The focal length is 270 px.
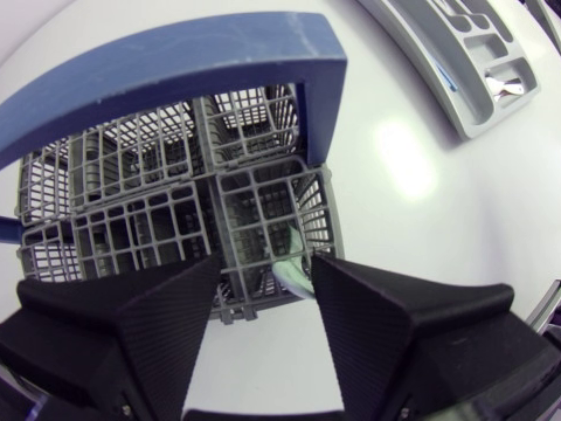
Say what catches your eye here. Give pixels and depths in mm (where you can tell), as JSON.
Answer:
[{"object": "blue handle", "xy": [137, 81], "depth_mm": 39}, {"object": "pale utensil", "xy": [289, 278]}]

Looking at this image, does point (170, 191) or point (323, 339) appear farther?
point (323, 339)

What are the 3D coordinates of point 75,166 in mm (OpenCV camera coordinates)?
(-135, -27, 135)

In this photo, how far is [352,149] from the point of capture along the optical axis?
0.853 feet

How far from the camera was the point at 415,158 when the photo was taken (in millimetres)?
261

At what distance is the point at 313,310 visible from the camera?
9.62 inches

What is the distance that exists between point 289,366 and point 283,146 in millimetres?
220

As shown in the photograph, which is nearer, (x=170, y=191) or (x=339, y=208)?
(x=170, y=191)

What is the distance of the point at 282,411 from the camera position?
9.15 inches

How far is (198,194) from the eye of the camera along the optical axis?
0.447 ft

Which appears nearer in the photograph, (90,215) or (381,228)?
(90,215)

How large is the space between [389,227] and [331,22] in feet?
0.865

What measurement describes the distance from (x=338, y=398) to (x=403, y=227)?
7.88 inches

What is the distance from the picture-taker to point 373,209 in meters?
0.255

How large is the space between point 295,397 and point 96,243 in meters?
0.244

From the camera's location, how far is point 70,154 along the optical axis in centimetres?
13.3

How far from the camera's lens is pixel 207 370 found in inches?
9.29

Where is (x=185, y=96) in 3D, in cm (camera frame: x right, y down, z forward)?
(-1.9, -2.2, 4.7)
